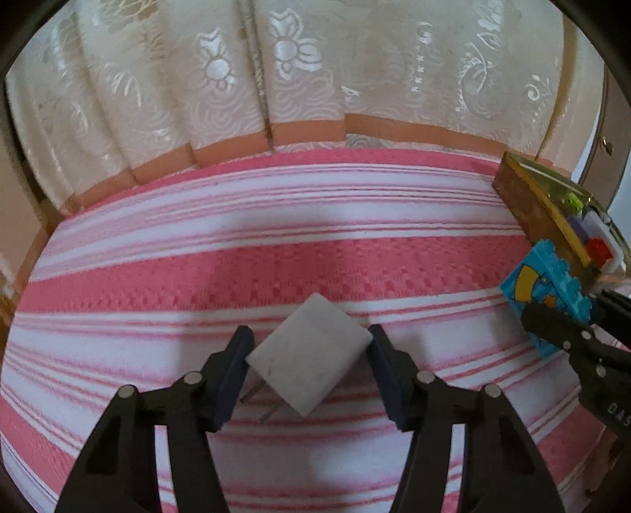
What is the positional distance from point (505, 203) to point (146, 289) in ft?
1.22

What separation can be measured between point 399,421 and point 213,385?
0.07 m

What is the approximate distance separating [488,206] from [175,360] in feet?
1.03

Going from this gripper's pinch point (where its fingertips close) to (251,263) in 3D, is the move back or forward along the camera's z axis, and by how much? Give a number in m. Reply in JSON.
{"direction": "forward", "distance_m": 0.033}

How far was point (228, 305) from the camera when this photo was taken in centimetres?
14.2

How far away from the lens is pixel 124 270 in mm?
164

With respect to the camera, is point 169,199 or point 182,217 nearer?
point 182,217

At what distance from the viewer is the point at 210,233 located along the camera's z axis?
0.18m

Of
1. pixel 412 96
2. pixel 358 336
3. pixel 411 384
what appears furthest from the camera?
pixel 412 96

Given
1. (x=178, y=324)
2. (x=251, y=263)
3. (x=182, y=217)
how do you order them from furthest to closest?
(x=182, y=217) > (x=251, y=263) > (x=178, y=324)

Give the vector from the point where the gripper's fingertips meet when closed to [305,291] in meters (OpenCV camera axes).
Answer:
(-0.002, -0.022, 0.017)

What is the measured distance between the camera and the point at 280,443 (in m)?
0.09

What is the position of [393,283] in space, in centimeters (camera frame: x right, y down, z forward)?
(5.4, 0.8, 14.8)

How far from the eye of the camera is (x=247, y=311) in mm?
139

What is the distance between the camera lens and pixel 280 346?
0.10 meters

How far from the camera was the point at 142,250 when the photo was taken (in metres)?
0.18

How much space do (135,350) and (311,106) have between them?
27.9cm

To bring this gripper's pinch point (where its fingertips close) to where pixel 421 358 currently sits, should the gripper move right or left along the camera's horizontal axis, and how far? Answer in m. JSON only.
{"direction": "right", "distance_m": 0.062}

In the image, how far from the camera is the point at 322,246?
17.0cm

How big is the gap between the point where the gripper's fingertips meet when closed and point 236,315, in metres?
0.04

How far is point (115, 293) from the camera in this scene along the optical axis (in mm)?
149

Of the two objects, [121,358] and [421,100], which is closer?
[121,358]

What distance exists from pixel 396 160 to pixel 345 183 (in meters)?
0.09

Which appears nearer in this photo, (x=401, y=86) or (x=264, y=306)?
(x=264, y=306)

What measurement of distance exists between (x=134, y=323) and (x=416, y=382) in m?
0.17

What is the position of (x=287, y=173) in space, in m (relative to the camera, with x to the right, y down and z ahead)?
(-0.023, -0.100, 0.236)

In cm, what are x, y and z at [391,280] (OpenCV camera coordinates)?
(5.3, 0.7, 15.0)
